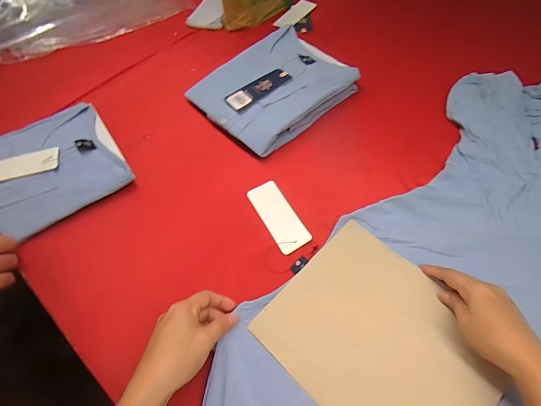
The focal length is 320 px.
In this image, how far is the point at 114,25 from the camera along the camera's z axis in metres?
0.797

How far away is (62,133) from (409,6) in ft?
3.227

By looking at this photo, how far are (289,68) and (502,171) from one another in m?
0.402

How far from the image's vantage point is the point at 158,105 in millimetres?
615

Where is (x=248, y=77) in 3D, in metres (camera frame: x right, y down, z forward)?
(-0.037, -0.227, 0.585)

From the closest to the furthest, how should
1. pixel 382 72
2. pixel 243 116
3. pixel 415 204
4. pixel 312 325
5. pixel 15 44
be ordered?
pixel 312 325
pixel 415 204
pixel 243 116
pixel 382 72
pixel 15 44

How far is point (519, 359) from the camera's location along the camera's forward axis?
278 millimetres

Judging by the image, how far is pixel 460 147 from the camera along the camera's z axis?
0.497m

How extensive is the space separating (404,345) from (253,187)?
304 millimetres

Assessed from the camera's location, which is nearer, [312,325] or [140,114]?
[312,325]

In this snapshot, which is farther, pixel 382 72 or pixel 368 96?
pixel 382 72

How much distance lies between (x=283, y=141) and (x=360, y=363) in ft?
1.154

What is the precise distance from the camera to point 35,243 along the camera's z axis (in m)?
0.485

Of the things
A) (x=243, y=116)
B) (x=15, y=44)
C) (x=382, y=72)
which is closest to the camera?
(x=243, y=116)

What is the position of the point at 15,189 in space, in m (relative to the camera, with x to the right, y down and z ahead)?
(-0.373, -0.021, 0.519)

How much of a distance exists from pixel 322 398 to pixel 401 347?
0.338ft

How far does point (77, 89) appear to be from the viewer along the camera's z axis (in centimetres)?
69.2

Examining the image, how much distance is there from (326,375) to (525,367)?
19.5cm

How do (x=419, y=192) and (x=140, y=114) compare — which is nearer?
(x=419, y=192)

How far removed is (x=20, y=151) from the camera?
564mm

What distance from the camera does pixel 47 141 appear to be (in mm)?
567

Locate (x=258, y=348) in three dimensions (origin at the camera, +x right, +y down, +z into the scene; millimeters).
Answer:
(-12, 169, 375)

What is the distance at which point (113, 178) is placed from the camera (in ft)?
1.711
